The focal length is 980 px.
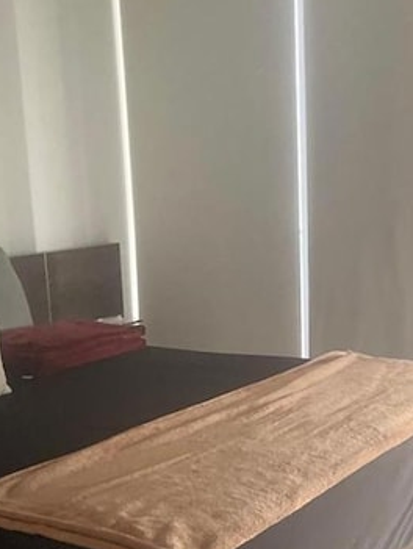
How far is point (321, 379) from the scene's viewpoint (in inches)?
114

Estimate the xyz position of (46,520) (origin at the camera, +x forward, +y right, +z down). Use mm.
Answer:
(1773, -295, 450)

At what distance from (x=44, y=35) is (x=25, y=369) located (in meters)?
1.52

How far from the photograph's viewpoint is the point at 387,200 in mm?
3563

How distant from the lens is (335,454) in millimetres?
2207

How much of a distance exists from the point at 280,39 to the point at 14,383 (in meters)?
1.68

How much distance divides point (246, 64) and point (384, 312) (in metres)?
1.12

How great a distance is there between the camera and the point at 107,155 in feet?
14.3

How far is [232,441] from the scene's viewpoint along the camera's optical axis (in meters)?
2.28

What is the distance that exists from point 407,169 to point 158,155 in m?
1.21

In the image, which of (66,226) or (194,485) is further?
(66,226)

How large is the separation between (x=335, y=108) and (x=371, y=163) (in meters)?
0.26

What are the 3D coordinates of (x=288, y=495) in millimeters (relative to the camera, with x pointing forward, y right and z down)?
(1965, 167, 448)

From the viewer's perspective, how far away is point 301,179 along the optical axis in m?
3.84

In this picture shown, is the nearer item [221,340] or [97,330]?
[97,330]

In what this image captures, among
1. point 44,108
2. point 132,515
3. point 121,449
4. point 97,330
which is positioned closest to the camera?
point 132,515

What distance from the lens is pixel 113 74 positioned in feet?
14.4

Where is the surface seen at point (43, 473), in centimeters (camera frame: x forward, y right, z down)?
(205, -34, 42)

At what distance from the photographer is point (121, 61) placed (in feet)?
14.4

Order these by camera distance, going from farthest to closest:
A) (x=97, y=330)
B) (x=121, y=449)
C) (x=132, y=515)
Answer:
1. (x=97, y=330)
2. (x=121, y=449)
3. (x=132, y=515)

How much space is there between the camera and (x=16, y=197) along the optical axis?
3.97 meters

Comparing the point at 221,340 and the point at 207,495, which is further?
the point at 221,340

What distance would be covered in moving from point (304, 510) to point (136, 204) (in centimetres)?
259
